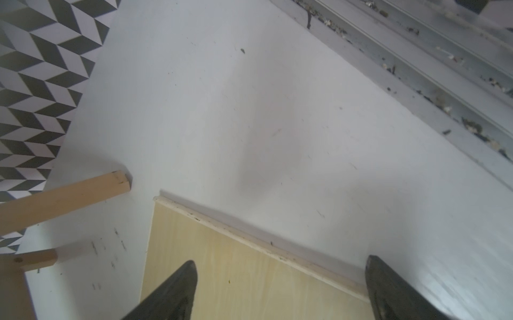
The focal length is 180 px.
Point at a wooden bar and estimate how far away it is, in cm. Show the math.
Position in the image: (56, 203)
Edge pixels: (58, 188), (66, 213)
Apparent span = √((66 - 58)² + (213 - 188)²) = 26 px
True span ≈ 2.2 cm
Distance from the camera = focal length × true span / apparent span = 180 × 2.2 / 26 = 15.2 cm
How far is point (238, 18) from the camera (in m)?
0.144
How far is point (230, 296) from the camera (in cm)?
13.3
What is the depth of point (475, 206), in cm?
8.0
